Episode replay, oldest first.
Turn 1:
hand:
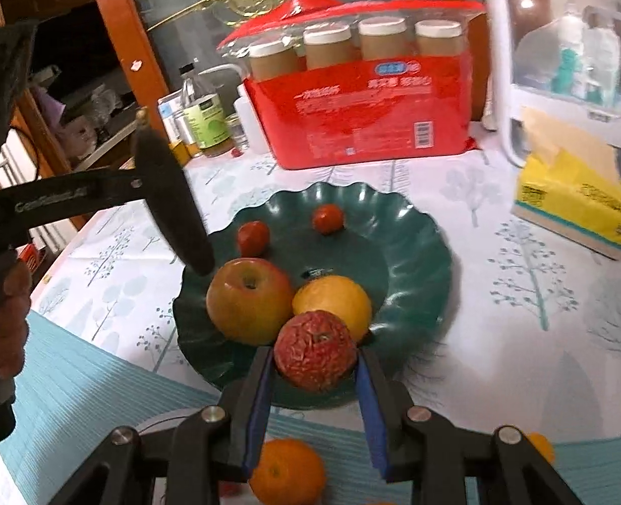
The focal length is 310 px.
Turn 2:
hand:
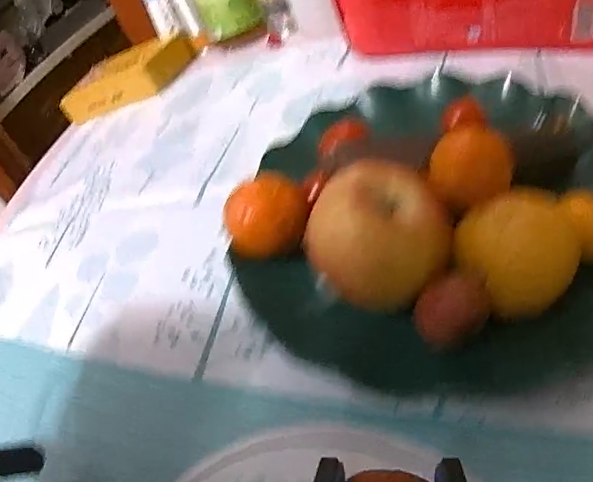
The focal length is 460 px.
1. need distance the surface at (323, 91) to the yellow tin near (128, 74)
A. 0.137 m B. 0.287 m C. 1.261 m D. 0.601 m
B
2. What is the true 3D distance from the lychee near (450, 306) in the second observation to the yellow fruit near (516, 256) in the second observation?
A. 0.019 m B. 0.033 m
B
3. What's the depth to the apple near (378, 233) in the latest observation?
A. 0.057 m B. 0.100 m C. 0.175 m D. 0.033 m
C
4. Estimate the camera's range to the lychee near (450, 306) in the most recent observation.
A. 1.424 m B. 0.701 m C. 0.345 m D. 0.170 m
D
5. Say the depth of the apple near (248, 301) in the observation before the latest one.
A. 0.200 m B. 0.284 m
A
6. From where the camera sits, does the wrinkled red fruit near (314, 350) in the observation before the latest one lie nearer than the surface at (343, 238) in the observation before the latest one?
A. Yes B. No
A
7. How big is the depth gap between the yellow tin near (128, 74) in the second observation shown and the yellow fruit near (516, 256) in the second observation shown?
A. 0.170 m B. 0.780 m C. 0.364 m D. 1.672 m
C
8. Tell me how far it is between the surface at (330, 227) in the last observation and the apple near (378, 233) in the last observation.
0.020 m
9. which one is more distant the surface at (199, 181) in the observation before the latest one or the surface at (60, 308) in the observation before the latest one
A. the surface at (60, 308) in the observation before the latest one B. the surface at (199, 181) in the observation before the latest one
B
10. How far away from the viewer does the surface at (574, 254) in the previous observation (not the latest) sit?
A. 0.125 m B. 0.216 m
B
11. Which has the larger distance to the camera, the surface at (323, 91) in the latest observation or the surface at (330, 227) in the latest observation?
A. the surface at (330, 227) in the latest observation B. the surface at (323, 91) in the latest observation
B
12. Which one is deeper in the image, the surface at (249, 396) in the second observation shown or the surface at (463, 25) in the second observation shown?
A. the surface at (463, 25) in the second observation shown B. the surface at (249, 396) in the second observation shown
A
